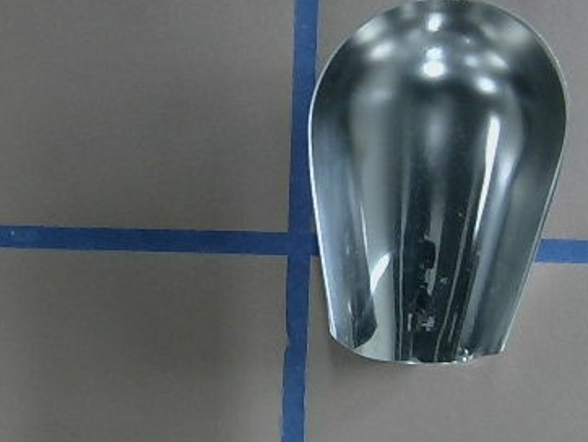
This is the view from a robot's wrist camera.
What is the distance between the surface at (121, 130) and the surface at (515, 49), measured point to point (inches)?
Around 6.7in, point to point.
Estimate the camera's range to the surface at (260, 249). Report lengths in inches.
Looks like 13.0in.
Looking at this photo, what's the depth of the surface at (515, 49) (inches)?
I'd say 11.1in.
